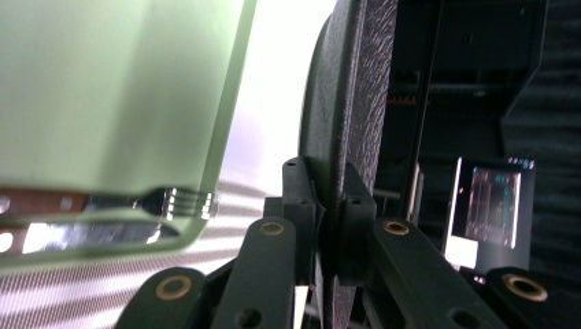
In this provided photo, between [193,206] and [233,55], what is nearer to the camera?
[193,206]

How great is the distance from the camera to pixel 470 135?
5.843 ft

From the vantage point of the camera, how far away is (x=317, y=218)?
83 mm

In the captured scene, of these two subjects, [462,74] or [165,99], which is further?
[462,74]

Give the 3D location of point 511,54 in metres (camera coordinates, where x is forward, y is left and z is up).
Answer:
(1.320, -0.991, 0.491)

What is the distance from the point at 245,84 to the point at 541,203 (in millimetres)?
2095

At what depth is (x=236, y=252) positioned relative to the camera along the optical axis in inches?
12.80

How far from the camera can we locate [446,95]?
1.847 metres

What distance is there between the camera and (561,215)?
168.9cm

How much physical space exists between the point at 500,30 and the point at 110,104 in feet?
5.479

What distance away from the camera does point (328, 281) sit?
85 mm

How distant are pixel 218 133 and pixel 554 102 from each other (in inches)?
85.90

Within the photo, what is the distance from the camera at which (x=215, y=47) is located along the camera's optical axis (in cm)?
25.7

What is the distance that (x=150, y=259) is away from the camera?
224 millimetres

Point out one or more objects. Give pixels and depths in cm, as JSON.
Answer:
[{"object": "fork", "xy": [171, 200], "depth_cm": 23.3}, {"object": "lit screen", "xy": [489, 206], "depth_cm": 149.5}, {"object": "tray", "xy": [103, 82], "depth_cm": 17.8}, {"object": "plate", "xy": [350, 88], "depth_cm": 7.8}]

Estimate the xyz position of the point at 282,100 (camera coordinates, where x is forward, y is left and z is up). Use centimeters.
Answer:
(37.7, 0.9, 8.0)

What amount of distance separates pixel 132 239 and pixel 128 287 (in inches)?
1.51

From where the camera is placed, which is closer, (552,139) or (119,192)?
(119,192)
